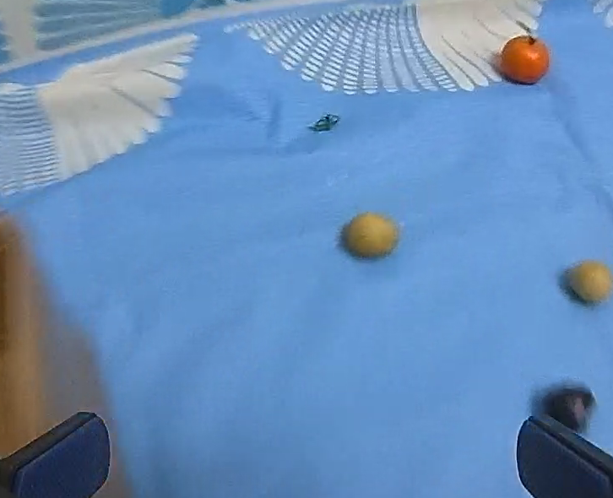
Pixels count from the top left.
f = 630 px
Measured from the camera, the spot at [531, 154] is 41 centimetres away.
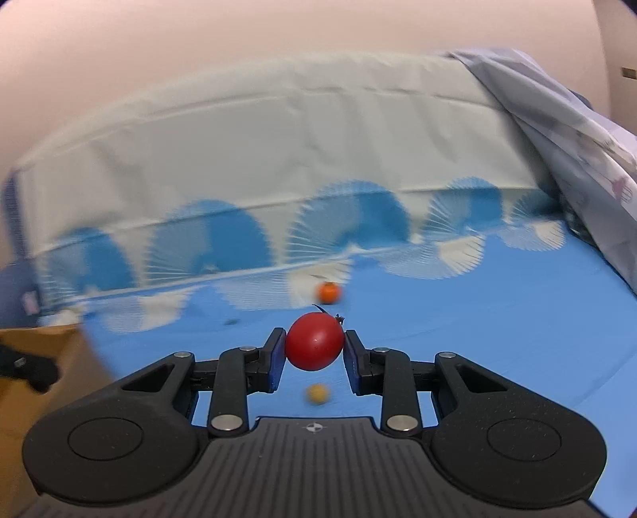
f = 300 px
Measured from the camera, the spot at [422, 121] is 56 centimetres away.
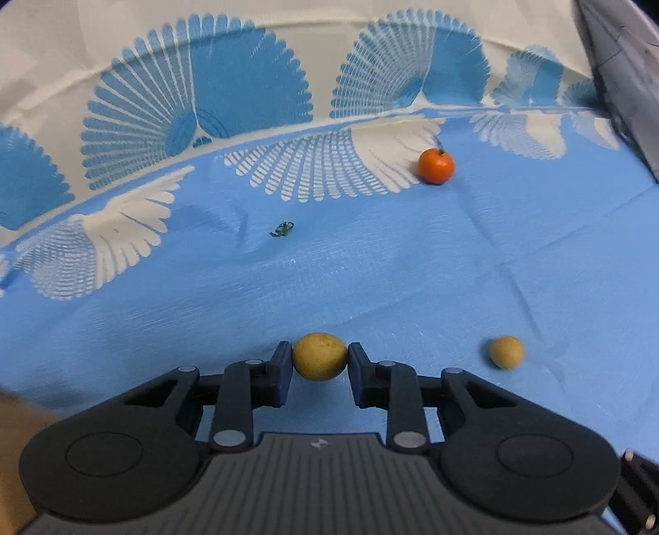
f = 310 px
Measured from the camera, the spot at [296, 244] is 24 centimetres away.
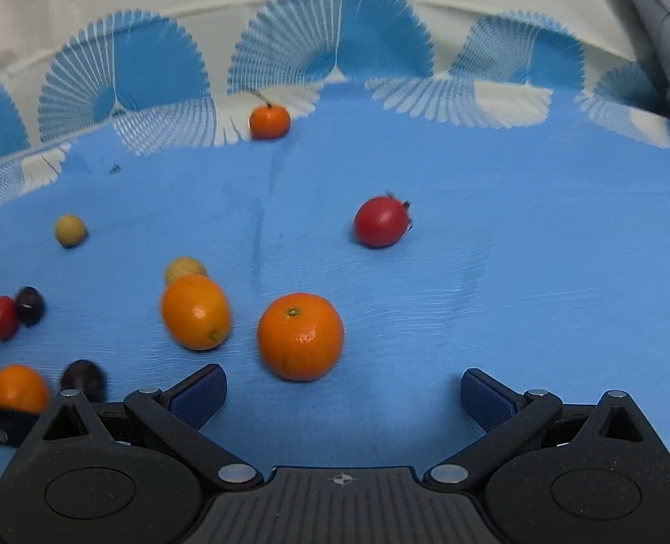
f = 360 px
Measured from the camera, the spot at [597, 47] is 39 centimetres away.
